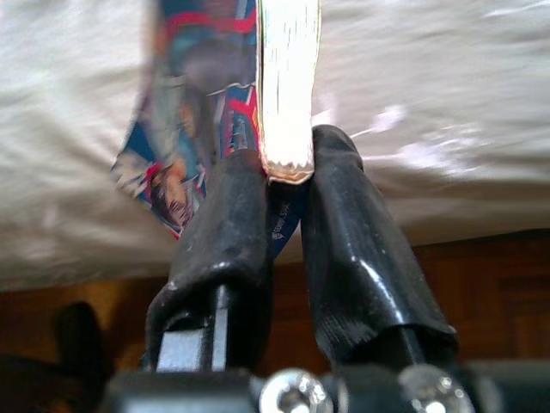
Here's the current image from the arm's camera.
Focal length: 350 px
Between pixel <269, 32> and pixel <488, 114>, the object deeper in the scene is pixel <488, 114>.
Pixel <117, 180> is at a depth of 297 millimeters.
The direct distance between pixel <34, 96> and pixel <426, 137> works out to 356 millimeters.
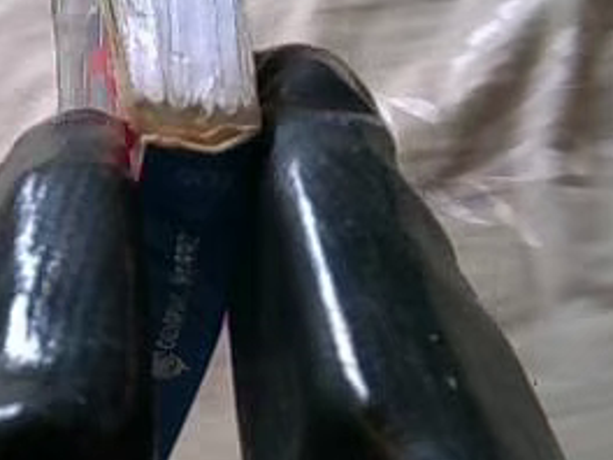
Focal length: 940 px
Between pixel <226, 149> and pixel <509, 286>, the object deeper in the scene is pixel <509, 286>.
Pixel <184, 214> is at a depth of 80 millimeters.
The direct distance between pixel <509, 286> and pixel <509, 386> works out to 326 millimeters.
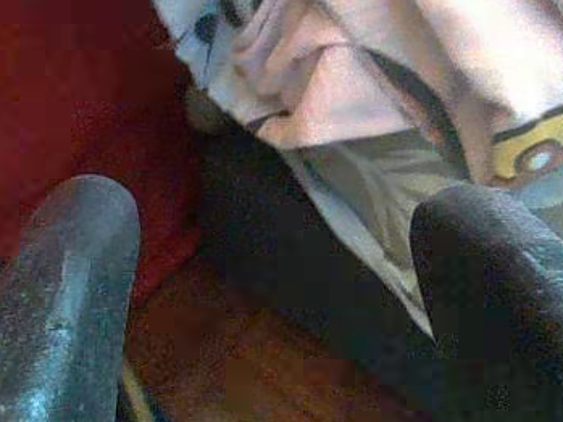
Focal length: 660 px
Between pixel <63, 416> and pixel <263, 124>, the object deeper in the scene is pixel <263, 124>.
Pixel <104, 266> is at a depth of 76 millimeters.
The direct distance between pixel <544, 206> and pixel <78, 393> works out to 307 millimeters.
